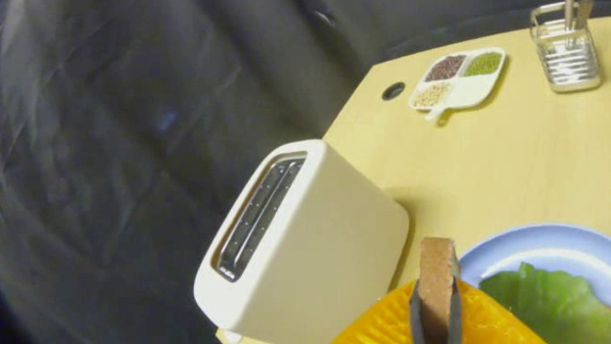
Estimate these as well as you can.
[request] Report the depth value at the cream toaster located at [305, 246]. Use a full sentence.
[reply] Relative to the camera, the cream toaster located at [305, 246] sits at a depth of 27.5 cm.
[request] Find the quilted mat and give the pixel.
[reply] The camera can't see the quilted mat from here.
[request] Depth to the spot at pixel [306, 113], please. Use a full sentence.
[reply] Measured from the camera, the spot at pixel [306, 113] is 92.3 cm away.
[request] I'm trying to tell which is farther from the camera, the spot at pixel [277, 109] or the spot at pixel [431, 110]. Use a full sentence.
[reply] Between the spot at pixel [277, 109] and the spot at pixel [431, 110], the object deeper in the scene is the spot at pixel [277, 109].
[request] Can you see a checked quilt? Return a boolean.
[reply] false
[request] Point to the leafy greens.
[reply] [564, 310]
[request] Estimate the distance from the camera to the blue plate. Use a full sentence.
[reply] The distance from the camera to the blue plate is 17.4 cm.
